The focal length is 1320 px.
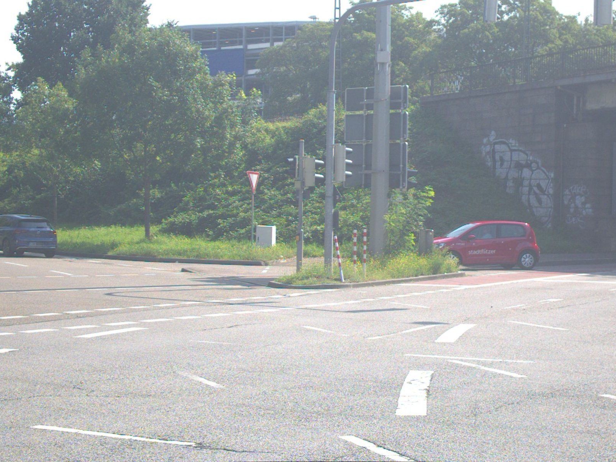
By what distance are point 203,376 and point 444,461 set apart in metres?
5.06

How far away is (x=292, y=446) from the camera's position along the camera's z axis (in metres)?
9.38

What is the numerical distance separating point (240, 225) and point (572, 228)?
1240 centimetres

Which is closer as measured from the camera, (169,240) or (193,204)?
(169,240)

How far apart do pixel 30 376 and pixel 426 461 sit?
574 centimetres

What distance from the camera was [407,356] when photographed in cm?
1511

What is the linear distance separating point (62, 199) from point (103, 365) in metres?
62.3

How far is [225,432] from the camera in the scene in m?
9.98

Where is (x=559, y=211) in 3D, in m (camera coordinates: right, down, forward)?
(9.38, -0.73, 49.20)

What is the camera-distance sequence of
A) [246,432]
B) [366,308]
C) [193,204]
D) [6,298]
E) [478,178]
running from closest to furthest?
[246,432], [366,308], [6,298], [478,178], [193,204]

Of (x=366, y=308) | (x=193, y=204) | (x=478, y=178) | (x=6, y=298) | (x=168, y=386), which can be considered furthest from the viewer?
(x=193, y=204)

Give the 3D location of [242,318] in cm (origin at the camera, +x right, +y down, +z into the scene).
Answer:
(-102, 136, 2054)

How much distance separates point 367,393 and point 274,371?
1949 mm

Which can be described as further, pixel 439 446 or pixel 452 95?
pixel 452 95

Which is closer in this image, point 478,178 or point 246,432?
point 246,432

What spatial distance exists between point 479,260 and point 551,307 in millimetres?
15287

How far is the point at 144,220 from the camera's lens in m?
61.3

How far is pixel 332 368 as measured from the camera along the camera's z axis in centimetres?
1413

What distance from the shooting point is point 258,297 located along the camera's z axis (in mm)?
25641

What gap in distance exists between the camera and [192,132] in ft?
165

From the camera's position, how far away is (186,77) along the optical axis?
1959 inches

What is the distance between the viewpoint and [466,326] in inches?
769

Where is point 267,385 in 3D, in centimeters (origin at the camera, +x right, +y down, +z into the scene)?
(-39, 148, 1273)
